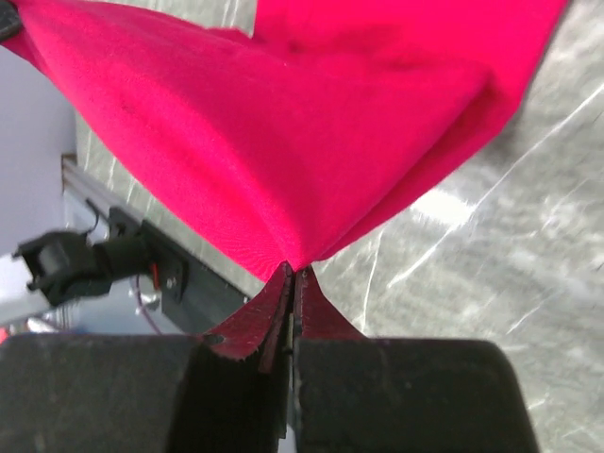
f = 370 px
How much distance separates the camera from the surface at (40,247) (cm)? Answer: It's 43.7cm away.
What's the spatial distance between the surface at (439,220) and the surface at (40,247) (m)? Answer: I get 0.449m.
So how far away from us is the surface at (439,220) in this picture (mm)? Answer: I'd estimate 275mm.
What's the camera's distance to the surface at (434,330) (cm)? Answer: Around 29.6cm.
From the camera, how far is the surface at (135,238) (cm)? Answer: About 53.0cm from the camera.
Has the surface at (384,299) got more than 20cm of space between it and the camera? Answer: Yes
